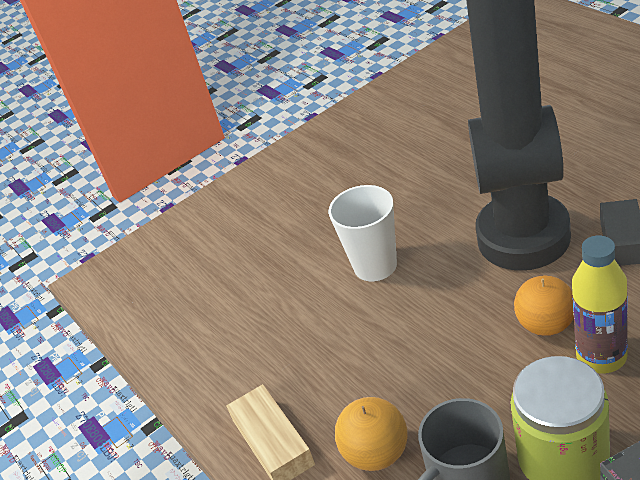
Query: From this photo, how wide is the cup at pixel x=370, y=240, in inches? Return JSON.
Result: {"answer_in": 2.6}
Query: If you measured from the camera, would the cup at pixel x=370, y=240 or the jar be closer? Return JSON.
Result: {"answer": "jar"}
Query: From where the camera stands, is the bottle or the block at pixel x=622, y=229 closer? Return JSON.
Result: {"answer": "bottle"}
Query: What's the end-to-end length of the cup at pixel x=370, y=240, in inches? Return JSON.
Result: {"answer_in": 4.5}
